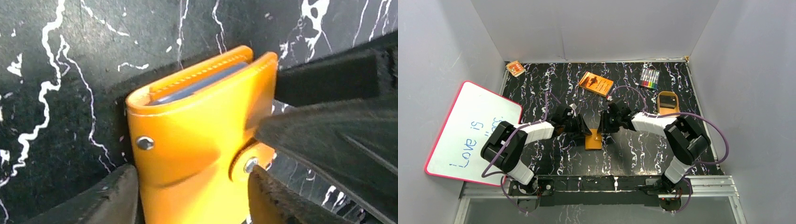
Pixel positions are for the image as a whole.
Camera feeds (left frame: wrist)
Q: gap between jaw tips and the card holder at pixel <198, 164> (millimeters)? No need to be exact. Use a full sentence.
A: From the end effector fingertips to the card holder at pixel <198, 164> it is 4 millimetres.
